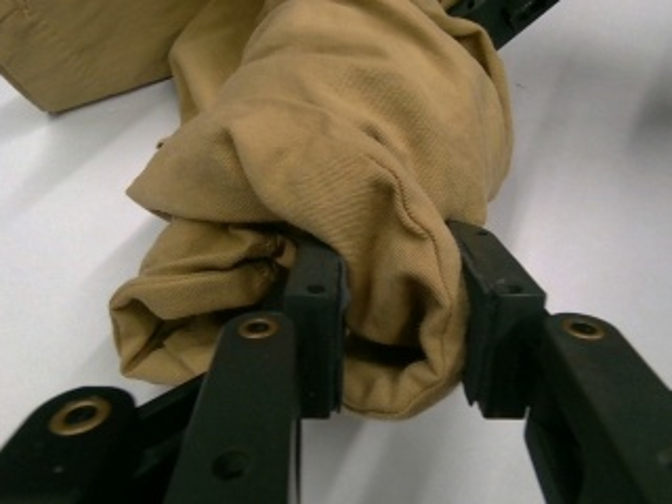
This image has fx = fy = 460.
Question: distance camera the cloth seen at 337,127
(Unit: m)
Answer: 0.090 m

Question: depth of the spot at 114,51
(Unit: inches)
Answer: 7.0 in

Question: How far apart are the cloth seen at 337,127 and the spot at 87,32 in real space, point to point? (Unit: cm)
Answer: 13.0 cm

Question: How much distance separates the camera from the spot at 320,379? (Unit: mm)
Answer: 80 mm

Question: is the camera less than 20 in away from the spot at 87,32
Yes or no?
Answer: Yes

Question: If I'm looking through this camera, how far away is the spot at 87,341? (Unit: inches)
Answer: 5.3 in

